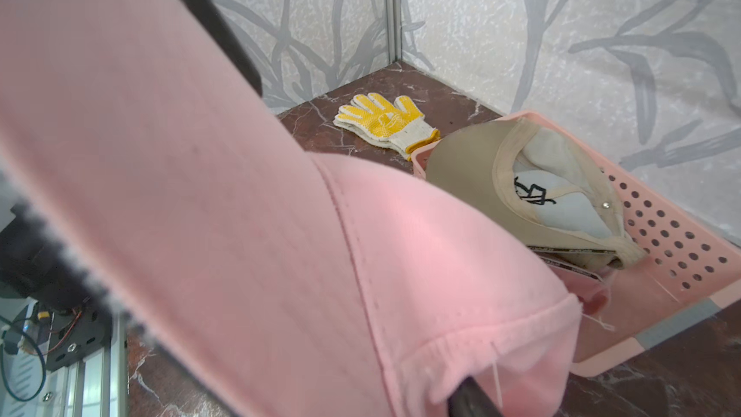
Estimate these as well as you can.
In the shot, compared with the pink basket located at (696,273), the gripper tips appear lower.
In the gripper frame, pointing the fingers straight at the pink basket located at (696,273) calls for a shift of 34.3 centimeters right and 10.2 centimeters down.
